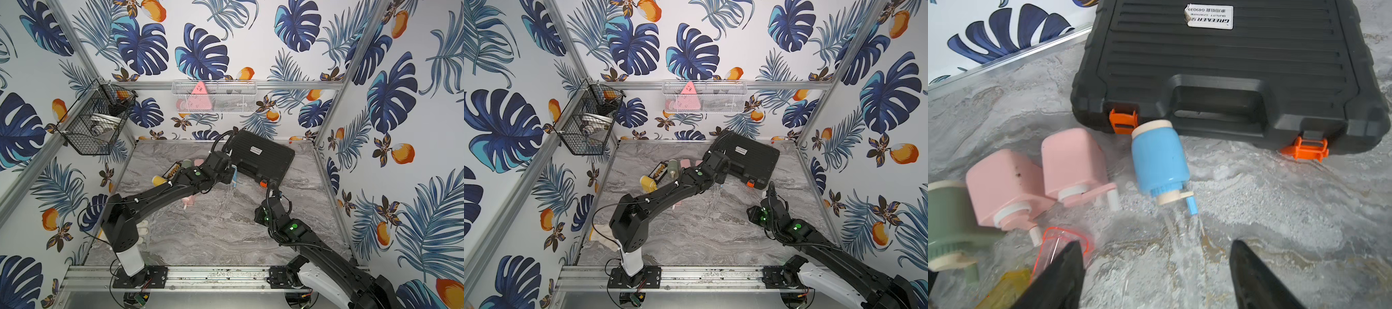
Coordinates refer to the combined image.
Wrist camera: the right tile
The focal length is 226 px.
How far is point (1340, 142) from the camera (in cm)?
24.7
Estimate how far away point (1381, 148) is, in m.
0.292
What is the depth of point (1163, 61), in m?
0.284
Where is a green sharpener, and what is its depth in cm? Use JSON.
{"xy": [940, 226], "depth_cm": 22.4}
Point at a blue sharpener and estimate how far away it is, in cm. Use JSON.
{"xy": [1160, 159], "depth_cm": 22.9}
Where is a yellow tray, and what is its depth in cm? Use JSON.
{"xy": [996, 302], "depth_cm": 25.3}
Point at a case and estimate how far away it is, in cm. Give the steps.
Pixel: (1223, 50)
Edge pixels: (1088, 35), (1373, 61)
Apparent span = sqrt((1373 - 1088)**2 + (61 - 35)**2) = 286 px
Actual span ~ 35.6 cm
Distance from the camera = focal length * actual span / apparent span = 226 * 35.6 / 286 = 28.1 cm
